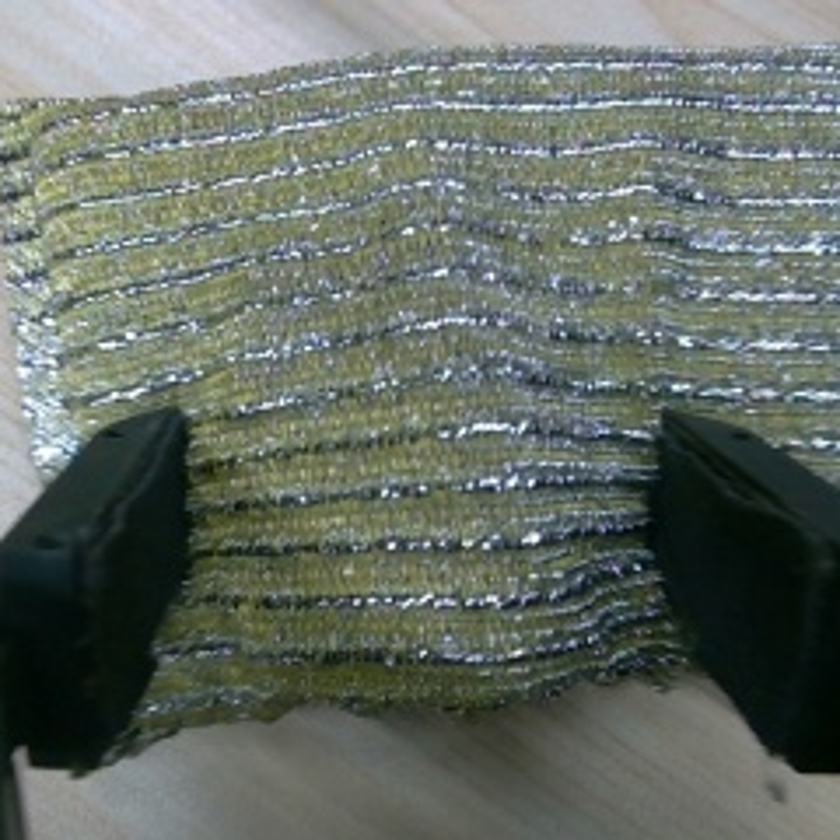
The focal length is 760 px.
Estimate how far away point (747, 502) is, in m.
0.074
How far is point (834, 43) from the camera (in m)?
0.119
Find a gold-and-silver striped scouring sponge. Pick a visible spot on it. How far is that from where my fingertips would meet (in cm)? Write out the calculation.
Where the fingertips would meet: at (408, 478), depth ≈ 11.2 cm
Gold-and-silver striped scouring sponge: at (418, 257), depth ≈ 9.1 cm
Ahead = object depth - fingertip depth = 9.1 - 11.2 = -2.1 cm
Right of the fingertips ≈ -0.1 cm
Down from the fingertips ≈ -2.8 cm
Total distance = √(ahead² + right² + down²) = √((-2.1)² + (-0.1)² + (-2.8)²) = 3.5 cm
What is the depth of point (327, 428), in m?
0.088
